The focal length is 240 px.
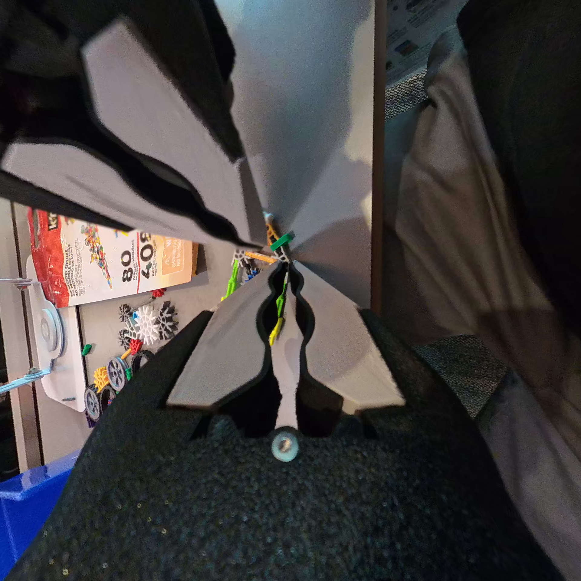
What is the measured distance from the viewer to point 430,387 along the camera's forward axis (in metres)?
0.067

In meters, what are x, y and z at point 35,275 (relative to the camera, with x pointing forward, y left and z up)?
(0.375, 0.392, 0.023)

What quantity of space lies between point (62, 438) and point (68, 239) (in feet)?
1.076

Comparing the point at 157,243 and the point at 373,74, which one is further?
the point at 157,243

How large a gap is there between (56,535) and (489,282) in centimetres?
21.3

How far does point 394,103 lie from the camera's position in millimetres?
672

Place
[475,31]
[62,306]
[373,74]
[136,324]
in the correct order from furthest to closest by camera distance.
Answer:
1. [62,306]
2. [136,324]
3. [475,31]
4. [373,74]

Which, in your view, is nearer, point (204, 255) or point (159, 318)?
point (204, 255)

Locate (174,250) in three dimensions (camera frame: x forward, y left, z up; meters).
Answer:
(0.198, 0.094, 0.033)

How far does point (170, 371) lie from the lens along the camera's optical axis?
0.235ft

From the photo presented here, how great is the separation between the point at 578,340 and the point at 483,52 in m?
0.176

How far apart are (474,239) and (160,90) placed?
0.591 ft

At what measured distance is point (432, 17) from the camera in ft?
1.504

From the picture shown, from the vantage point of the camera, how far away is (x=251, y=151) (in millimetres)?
161

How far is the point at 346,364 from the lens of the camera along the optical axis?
7.4cm

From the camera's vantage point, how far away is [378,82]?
0.125m

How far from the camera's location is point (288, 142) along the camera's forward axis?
0.482 feet
